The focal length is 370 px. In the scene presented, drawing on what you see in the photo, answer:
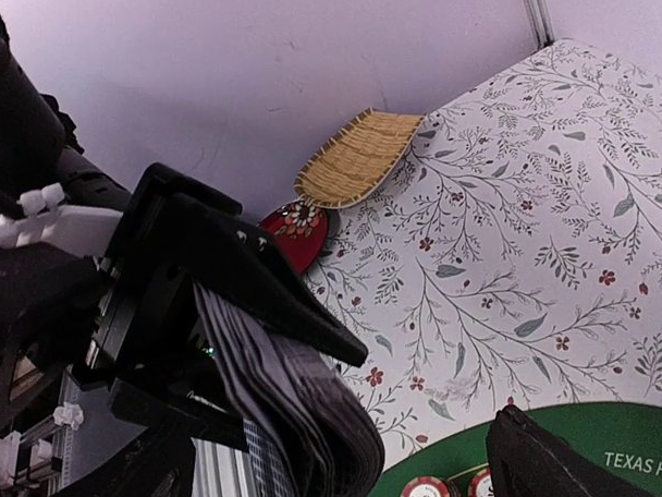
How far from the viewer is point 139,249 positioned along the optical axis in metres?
0.122

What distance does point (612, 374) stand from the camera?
0.234 meters

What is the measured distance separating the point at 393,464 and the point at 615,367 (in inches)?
8.33

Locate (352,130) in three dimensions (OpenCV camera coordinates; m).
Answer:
(0.035, -0.197, 0.599)

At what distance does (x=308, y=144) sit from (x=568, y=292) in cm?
47.6

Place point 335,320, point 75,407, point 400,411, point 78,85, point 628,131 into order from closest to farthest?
point 335,320 → point 400,411 → point 628,131 → point 78,85 → point 75,407

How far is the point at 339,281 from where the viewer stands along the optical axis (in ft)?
1.500

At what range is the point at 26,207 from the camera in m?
0.075

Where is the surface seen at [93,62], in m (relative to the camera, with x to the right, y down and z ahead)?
(-0.368, -0.284, 0.442)

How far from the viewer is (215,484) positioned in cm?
36.1

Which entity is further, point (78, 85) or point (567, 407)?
point (78, 85)

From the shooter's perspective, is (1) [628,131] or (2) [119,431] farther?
(2) [119,431]

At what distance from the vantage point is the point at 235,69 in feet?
1.691

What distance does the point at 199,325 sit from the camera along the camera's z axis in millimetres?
171

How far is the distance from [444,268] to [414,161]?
19.5cm

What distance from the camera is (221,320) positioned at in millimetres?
111

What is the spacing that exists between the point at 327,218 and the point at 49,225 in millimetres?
431

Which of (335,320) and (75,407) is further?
(75,407)

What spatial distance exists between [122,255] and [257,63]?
490 mm

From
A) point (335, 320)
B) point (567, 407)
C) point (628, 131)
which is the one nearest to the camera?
point (335, 320)

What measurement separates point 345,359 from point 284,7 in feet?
1.732

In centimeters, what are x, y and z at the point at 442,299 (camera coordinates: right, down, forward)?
(11.4, 5.2, 36.8)

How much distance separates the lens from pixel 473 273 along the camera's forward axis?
36.6 centimetres
